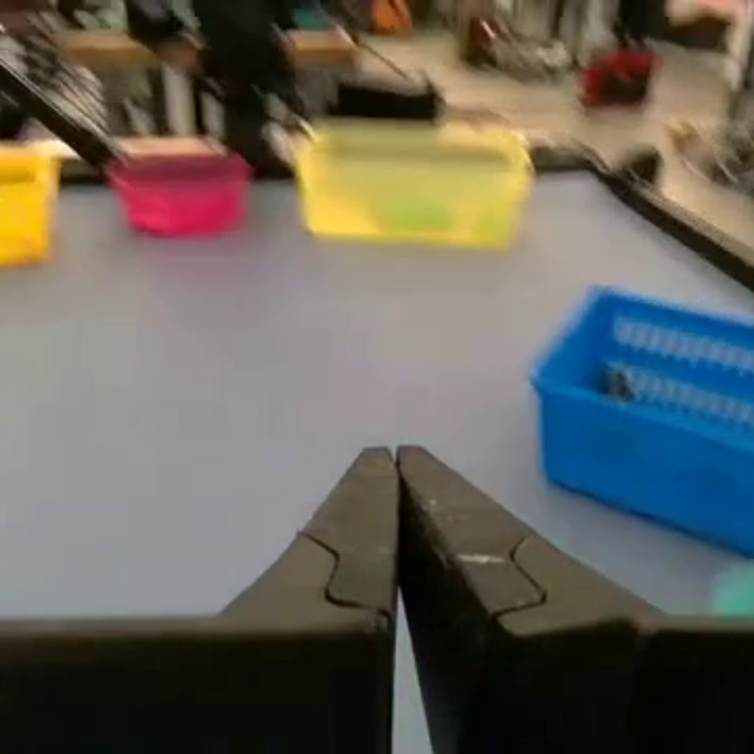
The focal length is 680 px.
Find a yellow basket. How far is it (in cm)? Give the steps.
Position in the image: (405, 181)
Opposite edges: (297, 176), (529, 188)
Span in pixels = √((529 − 297)² + (188 − 176)²) = 232 px
Physical span ≈ 18.2 cm
Depth = focal length × physical span / span in pixels = 680 × 18.2 / 232 = 53.3 cm
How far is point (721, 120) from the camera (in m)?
4.117
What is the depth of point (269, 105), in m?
0.668
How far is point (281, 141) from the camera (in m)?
0.695
